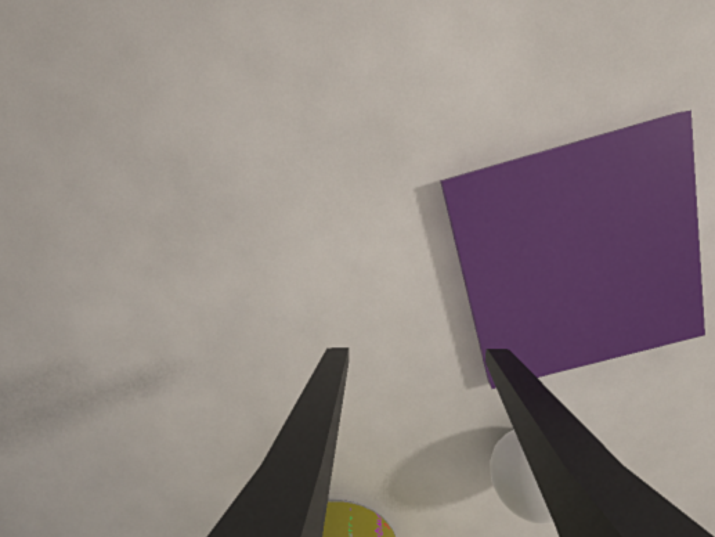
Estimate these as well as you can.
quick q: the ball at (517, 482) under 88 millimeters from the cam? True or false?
false
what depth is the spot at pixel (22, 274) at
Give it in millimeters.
198
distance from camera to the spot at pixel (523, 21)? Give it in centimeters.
15.4
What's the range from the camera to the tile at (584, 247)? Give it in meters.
0.171
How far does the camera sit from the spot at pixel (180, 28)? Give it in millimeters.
164
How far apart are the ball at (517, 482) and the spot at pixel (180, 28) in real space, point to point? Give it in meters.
0.246
